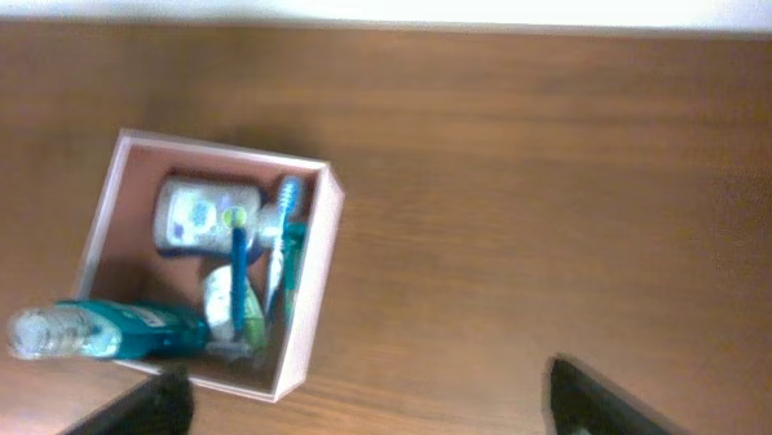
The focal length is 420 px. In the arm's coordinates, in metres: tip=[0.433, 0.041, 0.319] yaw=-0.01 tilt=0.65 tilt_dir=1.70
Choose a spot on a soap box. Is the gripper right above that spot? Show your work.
Soap box: pixel (127, 276)
Spot straight below the gripper: (391, 338)
Gap right in the picture ≈ -0.259 m
Gap up in the picture ≈ 0.058 m
Picture right, in the arm's axes = (cos(yaw), sin(yaw)) = (cos(-0.01), sin(-0.01)) = (1.000, -0.010)
Picture up, in the arm's axes = (-sin(yaw), cos(yaw)) = (0.010, 1.000)
Move = gap right × picture right + gap up × picture up = -0.259 × (1.000, -0.010) + 0.058 × (0.010, 1.000) = (-0.258, 0.061) m
New position = tip + move = (0.433, 0.041) + (-0.258, 0.061) = (0.175, 0.102) m
Distance to move = √((-0.258)² + 0.061²) = 0.265 m
Lined up (within 0.02 m)? 0.265 ≥ 0.02, so no
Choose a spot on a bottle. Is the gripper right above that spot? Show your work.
Bottle: pixel (95, 329)
Spot straight below the gripper: (391, 338)
Gap right in the picture ≈ -0.208 m
Gap up in the picture ≈ 0.008 m
Picture right, in the arm's axes = (cos(yaw), sin(yaw)) = (cos(-0.01), sin(-0.01)) = (1.000, -0.010)
Picture up, in the arm's axes = (-sin(yaw), cos(yaw)) = (0.010, 1.000)
Move = gap right × picture right + gap up × picture up = -0.208 × (1.000, -0.010) + 0.008 × (0.010, 1.000) = (-0.208, 0.010) m
New position = tip + move = (0.433, 0.041) + (-0.208, 0.010) = (0.225, 0.051) m
Distance to move = √((-0.208)² + 0.010²) = 0.208 m
Lined up (within 0.02 m)? 0.208 ≥ 0.02, so no
